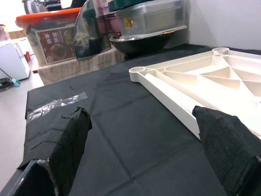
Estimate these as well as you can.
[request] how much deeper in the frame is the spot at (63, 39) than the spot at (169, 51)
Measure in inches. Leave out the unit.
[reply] 5.6
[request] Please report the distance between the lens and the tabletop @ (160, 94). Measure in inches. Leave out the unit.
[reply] 14.8
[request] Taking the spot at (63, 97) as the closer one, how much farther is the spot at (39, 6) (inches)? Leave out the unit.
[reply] 17.2
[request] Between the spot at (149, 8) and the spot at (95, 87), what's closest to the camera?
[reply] spot at (95, 87)
